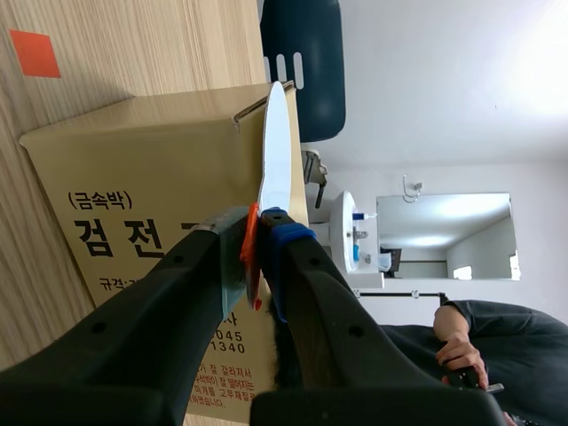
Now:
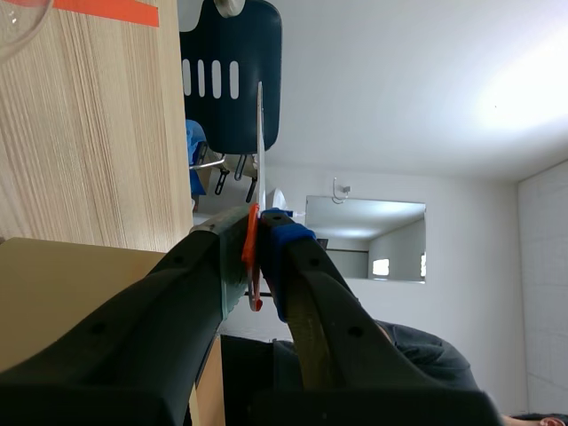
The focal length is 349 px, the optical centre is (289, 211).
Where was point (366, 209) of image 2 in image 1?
[442, 208]
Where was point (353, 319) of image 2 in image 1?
on the gripper
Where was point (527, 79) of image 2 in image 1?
out of view
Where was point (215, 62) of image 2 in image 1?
[279, 56]
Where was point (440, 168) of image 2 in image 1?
[522, 152]
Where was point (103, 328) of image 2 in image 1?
on the gripper
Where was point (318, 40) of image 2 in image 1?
[375, 28]
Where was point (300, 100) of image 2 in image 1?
[362, 96]
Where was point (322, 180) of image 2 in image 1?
[391, 180]
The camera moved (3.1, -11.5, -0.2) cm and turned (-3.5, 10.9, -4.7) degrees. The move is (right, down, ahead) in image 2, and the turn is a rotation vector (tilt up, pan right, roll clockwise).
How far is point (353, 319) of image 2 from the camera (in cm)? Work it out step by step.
Match in image 1: it moves with the camera, so can't triangulate
Depth: about 6.9 cm
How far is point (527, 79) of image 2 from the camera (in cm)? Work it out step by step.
Match in image 1: out of view, so can't triangulate
Depth: about 147.5 cm
